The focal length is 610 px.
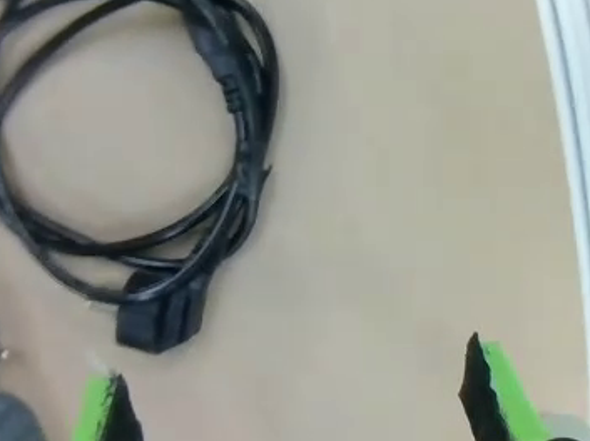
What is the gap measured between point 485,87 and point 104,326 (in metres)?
0.226

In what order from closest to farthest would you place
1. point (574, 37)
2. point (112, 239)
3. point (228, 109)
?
point (228, 109)
point (112, 239)
point (574, 37)

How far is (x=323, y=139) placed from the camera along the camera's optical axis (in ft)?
0.936

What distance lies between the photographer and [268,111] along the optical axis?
27.1 centimetres

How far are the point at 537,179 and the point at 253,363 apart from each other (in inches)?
6.76

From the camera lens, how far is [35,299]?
0.297 metres

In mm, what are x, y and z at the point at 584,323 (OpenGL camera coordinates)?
(157, -56, -303)

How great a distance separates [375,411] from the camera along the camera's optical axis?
1.014ft

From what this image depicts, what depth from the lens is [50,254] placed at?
294 mm

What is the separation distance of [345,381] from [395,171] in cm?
11.1

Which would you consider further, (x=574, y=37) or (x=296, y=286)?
(x=574, y=37)

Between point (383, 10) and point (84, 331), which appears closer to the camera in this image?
point (383, 10)

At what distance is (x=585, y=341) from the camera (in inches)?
11.99

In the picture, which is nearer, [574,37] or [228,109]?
[228,109]

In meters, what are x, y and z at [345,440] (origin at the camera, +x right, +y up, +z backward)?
(0.027, -0.118, -0.312)

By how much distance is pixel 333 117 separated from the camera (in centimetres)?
28.4

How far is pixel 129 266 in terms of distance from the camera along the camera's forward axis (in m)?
0.294

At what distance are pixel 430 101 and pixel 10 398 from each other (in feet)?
0.893

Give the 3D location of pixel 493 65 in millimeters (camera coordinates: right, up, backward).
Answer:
(97, 76, -280)

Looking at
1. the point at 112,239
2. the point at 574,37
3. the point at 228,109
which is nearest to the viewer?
the point at 228,109

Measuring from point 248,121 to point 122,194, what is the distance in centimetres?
7.4

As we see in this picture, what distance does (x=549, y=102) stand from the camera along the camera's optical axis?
0.929 feet

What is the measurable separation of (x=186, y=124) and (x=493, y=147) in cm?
15.0
